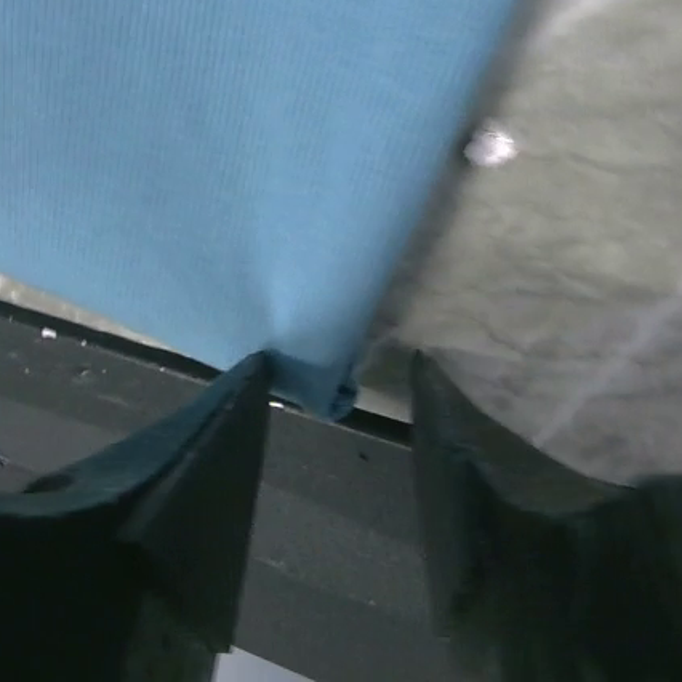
| the fabric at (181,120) lateral position vs fingertips | 32 mm left |
| the fabric offset from the fingertips along pointing direction | 30 mm |
